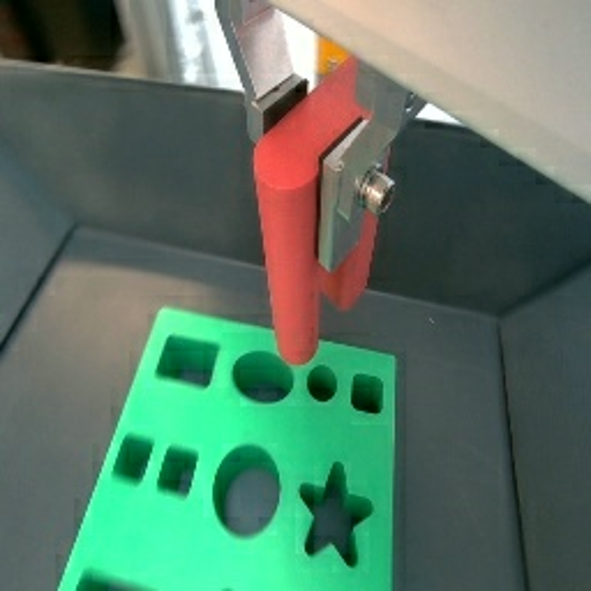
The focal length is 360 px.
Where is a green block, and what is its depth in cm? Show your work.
Pixel: (213, 412)
Endpoints: (109, 450), (393, 450)
Apparent size = 393 - 109 = 284 px
Actual size: about 23.0 cm
Depth = focal length * actual size / apparent size = 360 * 23.0 / 284 = 29.2 cm
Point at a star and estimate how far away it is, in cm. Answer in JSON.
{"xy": [335, 511], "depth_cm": 31.1}
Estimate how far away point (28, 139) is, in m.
0.406
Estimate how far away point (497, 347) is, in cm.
38.4
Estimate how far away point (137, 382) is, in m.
0.319
